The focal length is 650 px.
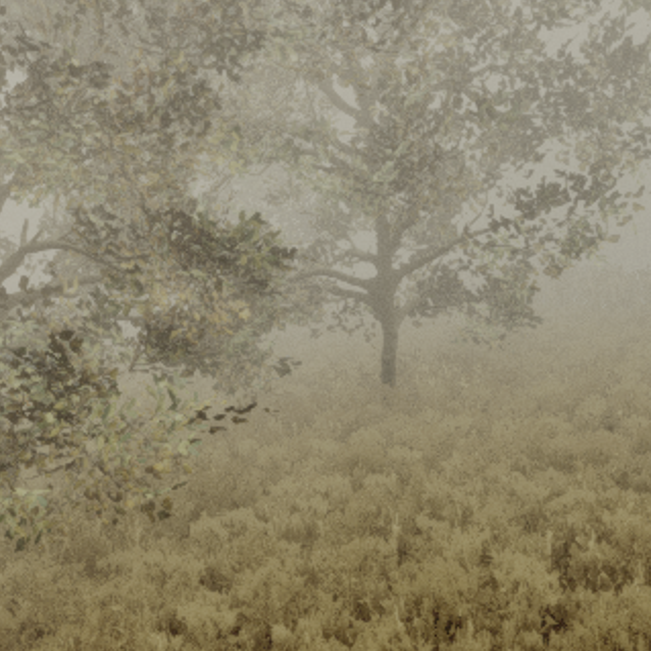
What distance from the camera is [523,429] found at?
9632mm

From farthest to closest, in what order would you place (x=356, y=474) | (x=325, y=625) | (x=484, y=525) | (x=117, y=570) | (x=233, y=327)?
(x=233, y=327) > (x=356, y=474) > (x=117, y=570) > (x=484, y=525) > (x=325, y=625)

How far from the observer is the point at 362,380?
14.9 m

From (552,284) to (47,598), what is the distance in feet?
102

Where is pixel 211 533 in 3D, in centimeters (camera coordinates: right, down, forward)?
(-133, 243, 744)

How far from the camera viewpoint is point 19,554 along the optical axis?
7210 millimetres

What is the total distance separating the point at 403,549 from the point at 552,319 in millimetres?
19087

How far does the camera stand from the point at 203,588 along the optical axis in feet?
21.1

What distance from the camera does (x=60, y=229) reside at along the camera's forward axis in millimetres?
13020

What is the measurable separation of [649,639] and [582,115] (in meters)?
10.1

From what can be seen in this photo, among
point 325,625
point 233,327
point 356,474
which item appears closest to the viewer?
point 325,625

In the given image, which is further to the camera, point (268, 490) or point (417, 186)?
point (417, 186)

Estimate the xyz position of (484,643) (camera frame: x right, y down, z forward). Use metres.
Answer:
(1.19, 2.40, 4.82)

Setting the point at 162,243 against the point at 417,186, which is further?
the point at 417,186

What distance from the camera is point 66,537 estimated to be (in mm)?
6970

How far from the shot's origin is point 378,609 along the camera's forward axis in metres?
5.96

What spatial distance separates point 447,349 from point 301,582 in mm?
13051

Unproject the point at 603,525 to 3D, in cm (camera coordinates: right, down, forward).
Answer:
(281, 205, 659)

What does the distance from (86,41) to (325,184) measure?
5067 mm

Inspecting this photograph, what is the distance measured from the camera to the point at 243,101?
1098 centimetres

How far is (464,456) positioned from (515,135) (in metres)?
6.30

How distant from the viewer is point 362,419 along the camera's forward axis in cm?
1200

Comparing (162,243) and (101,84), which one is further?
(162,243)
